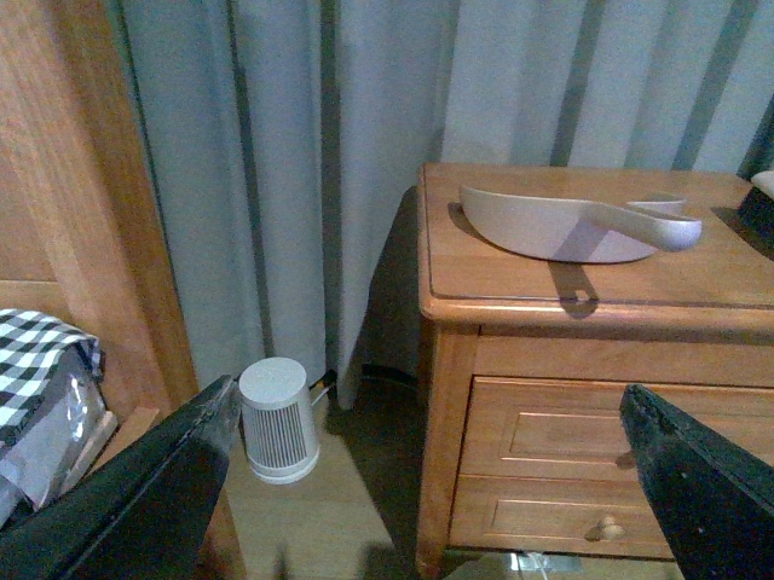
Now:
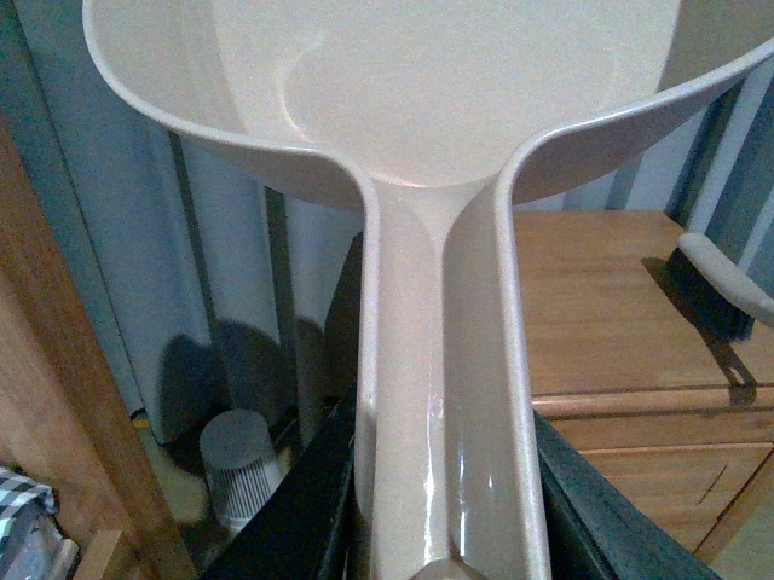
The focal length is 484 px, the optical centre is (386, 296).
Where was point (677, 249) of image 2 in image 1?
[753, 189]
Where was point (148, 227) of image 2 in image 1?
[207, 167]
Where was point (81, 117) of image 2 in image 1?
[155, 49]
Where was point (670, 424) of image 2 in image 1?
[743, 354]
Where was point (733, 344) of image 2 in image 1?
out of view
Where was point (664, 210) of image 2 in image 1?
[736, 173]
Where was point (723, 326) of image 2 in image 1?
out of view
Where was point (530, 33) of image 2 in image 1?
out of view
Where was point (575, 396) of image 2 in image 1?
[632, 307]
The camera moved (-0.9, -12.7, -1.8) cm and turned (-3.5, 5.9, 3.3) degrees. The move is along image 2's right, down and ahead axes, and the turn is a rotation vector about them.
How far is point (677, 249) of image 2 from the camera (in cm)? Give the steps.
Same point in image 1: (753, 189)
Lens distortion: small
With the camera's turn undone = (753, 189) rotated by (3.5, -5.9, -3.3) degrees = (678, 147)
Shift in y = 147 - 249 = -102 px
Pixels from centre = 147 - 296 = -149 px
Depth = (focal length · move down - pixels from centre · move ahead) / shift = (484 · (-12.7) - (-149) · (-1.8)) / (-102) = (-6146.8 - 268.2) / (-102) = -6415 / (-102) = 62.9 cm
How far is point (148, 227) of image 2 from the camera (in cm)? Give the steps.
Same point in image 1: (207, 167)
Lens distortion: small
With the camera's turn undone = (207, 167) rotated by (3.5, -5.9, -3.3) degrees = (135, 141)
Shift in y = 141 - 227 = -86 px
Pixels from centre = 141 - 296 = -155 px
Depth = (focal length · move down - pixels from centre · move ahead) / shift = (484 · (-12.7) - (-155) · (-1.8)) / (-86) = (-6146.8 - 279) / (-86) = -6425.8 / (-86) = 74.7 cm
